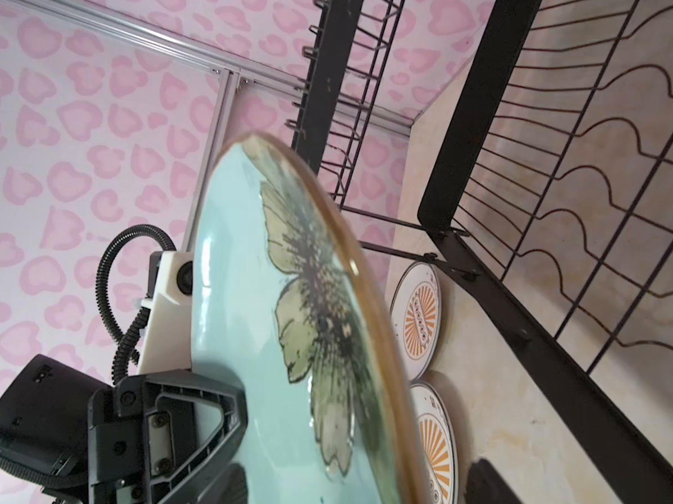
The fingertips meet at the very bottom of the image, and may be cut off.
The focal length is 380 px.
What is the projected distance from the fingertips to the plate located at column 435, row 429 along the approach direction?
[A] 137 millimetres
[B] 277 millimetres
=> [B] 277 millimetres
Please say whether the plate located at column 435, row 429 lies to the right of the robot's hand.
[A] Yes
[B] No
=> [A] Yes
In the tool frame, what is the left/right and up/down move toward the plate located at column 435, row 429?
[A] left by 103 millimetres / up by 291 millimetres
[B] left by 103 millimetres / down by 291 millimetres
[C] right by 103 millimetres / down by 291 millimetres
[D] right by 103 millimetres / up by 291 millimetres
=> [C] right by 103 millimetres / down by 291 millimetres
